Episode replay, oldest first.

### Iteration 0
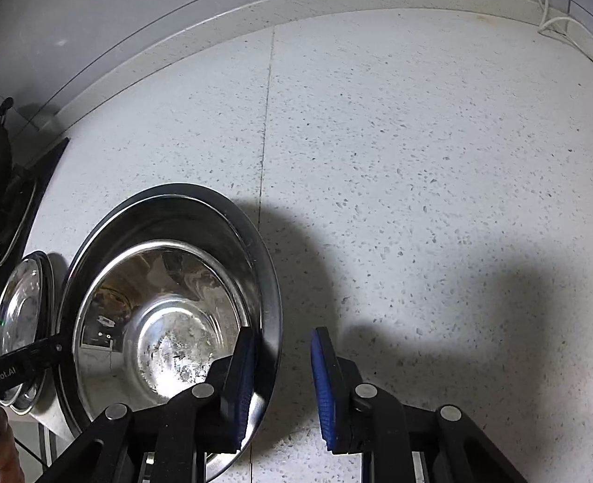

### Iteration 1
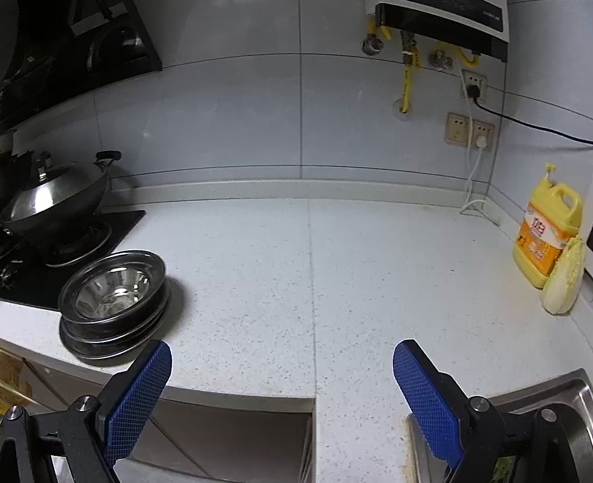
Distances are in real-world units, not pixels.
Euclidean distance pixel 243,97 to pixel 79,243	20.9 in
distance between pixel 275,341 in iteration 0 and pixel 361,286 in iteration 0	2.8 in
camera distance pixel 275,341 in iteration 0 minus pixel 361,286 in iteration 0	-2.0 in
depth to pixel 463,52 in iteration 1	20.1 in
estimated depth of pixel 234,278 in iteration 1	18.7 in
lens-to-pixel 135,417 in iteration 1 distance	2.7 in
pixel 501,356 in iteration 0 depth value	4.7 in
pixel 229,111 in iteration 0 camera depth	10.6 in
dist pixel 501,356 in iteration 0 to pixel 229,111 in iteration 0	12.0 in
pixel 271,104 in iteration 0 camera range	10.1 in
